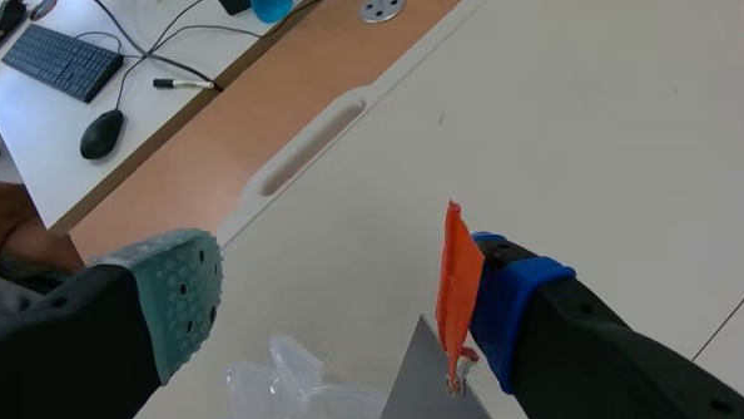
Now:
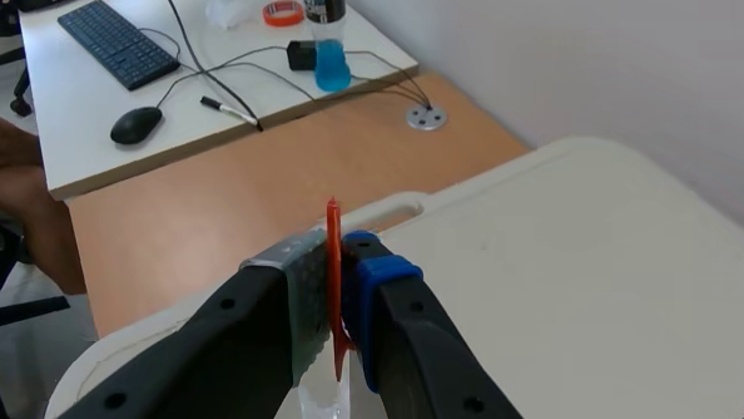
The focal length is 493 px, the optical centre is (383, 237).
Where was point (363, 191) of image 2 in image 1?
hidden
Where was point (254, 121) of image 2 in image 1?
[210, 83]
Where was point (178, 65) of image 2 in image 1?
[122, 58]
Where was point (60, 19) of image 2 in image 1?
[4, 59]
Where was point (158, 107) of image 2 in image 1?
[117, 108]
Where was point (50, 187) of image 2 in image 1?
[48, 226]
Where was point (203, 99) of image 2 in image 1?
[155, 82]
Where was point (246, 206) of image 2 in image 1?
[229, 173]
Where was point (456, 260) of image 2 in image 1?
[414, 146]
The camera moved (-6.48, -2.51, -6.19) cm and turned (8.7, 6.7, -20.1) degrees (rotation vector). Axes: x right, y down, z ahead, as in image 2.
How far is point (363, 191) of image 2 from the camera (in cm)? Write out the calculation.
Match in image 1: hidden, so can't triangulate
Depth ≈ 76.4 cm
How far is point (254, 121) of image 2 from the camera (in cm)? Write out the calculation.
Match in image 1: (210, 83)
Lens distortion: small
With the camera's turn undone = (210, 83) rotated by (-8.7, -6.7, 20.1) degrees = (204, 97)
Shift in x = 204 − 254 = -50 px
Pixels from centre = 204 − 383 = -179 px
Depth = (focal length × move right − pixels from centre × move ahead) ÷ shift = (493 × (-6.48) − (-179) × (-6.19)) ÷ (-50) = (-3194.64 − 1108.01) ÷ (-50) = -4302.65 ÷ (-50) = 86.1 cm
